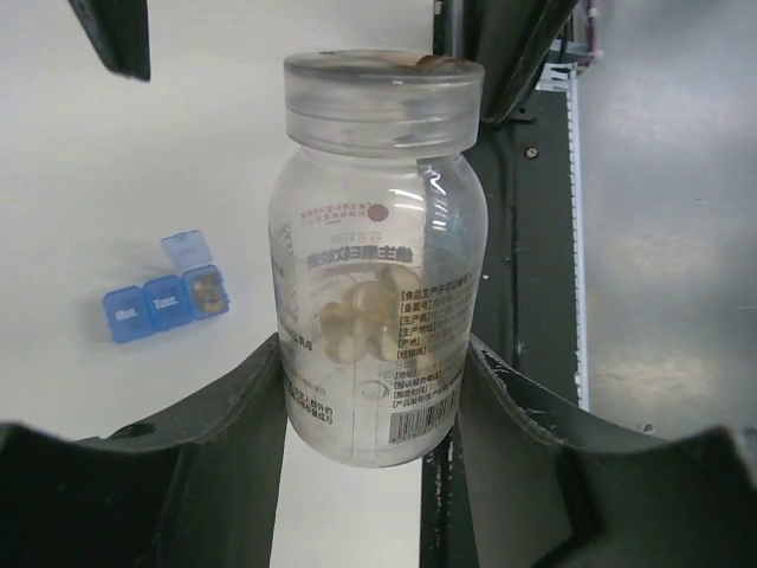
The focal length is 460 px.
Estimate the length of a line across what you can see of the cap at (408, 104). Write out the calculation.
True size ≈ 3.7 cm
Endpoints: (286, 104), (479, 104)
Size in pixels = 479 − 286 = 193 px
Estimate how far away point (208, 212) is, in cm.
38.3
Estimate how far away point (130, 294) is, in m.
0.342
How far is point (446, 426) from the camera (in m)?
0.133
